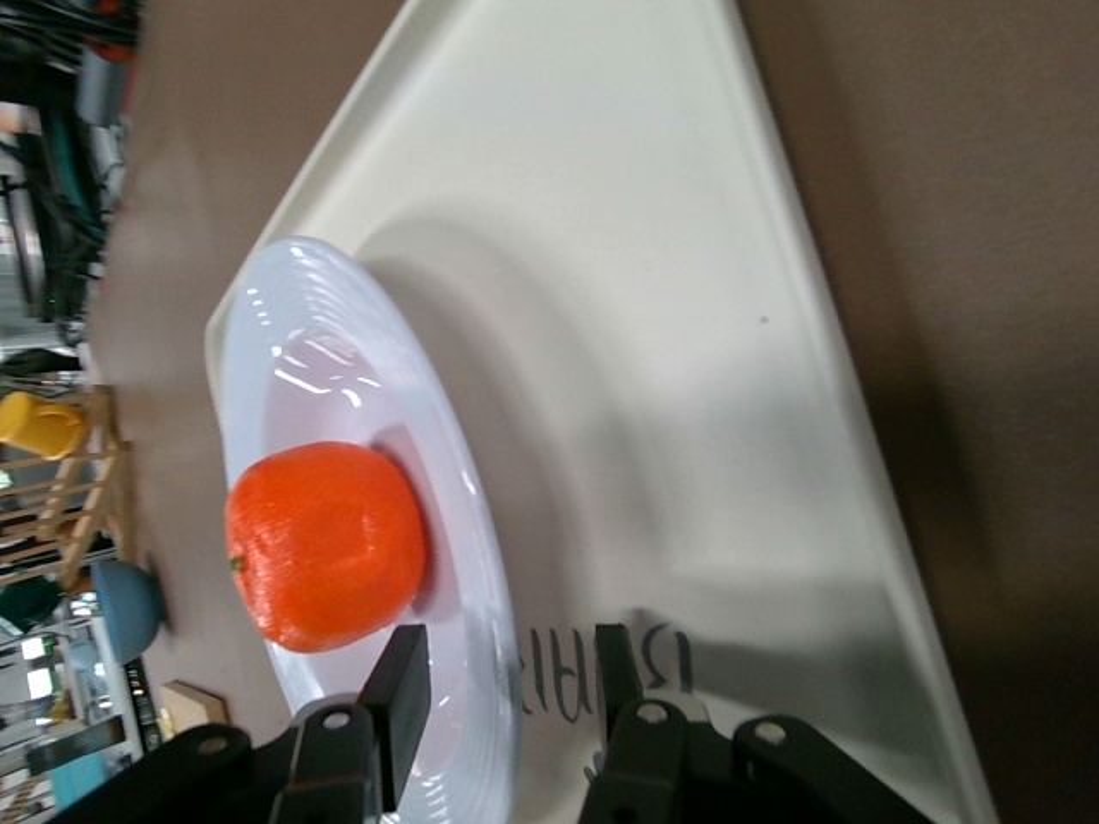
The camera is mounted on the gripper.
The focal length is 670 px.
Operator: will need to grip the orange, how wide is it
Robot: Approximately 63 millimetres.
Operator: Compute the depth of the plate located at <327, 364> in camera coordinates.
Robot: It's about 249 millimetres away.
